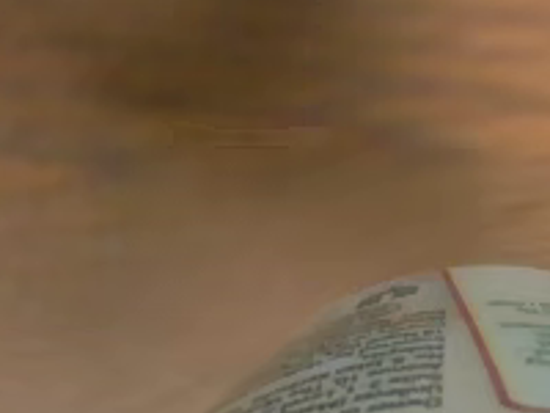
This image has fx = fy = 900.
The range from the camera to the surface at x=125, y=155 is 27.1 cm.
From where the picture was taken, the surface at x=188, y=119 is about 27.5 cm away.
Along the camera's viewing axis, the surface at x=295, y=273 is 26.9 cm out.
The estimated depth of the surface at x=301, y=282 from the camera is 26.9 cm.
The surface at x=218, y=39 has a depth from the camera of 28.1 cm.
